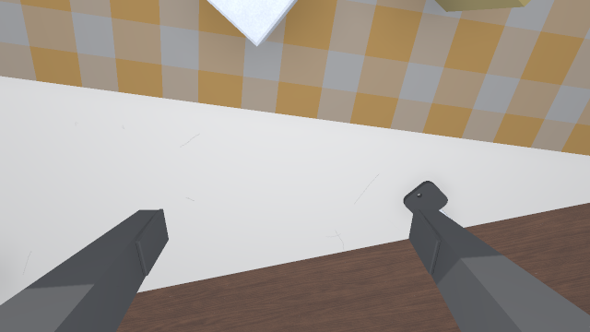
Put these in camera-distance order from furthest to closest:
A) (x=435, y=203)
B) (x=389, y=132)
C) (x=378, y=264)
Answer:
1. (x=378, y=264)
2. (x=435, y=203)
3. (x=389, y=132)

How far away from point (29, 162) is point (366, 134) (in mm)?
252

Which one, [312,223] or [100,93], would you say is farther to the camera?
[312,223]

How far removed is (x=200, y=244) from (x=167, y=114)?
0.115 m

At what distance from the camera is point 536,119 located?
22.0cm

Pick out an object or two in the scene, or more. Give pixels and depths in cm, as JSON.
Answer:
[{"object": "key", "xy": [426, 197], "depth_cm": 24.4}]

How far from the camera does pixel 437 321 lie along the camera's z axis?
5.477 ft

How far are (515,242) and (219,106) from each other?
1686mm

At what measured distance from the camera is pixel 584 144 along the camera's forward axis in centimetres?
22.8

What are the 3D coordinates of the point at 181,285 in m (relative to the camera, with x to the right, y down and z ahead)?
(-0.570, 0.598, 1.552)

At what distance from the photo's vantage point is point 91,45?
0.198 metres

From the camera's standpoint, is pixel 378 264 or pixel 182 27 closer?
pixel 182 27

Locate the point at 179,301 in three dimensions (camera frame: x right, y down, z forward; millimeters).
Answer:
(-596, 696, 1597)

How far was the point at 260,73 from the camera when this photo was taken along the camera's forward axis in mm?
206

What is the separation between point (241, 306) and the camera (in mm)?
1616

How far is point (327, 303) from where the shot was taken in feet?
5.283

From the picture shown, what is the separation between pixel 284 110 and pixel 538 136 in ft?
0.608

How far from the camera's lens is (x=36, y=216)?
254 mm
